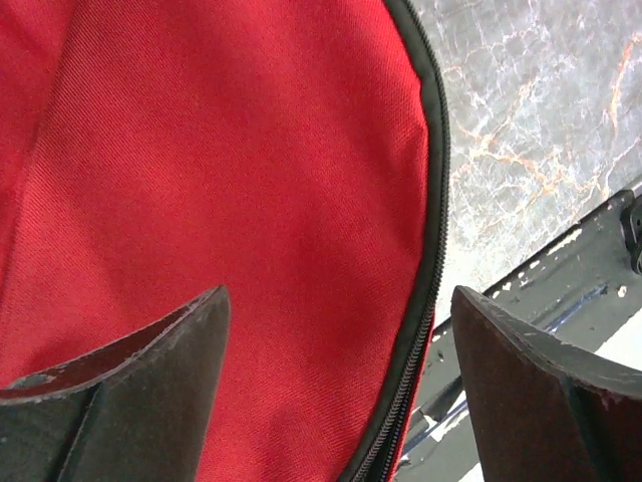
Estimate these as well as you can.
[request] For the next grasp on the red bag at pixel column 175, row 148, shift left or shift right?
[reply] Easy: left.
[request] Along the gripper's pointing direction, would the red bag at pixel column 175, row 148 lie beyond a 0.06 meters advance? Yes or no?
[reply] yes
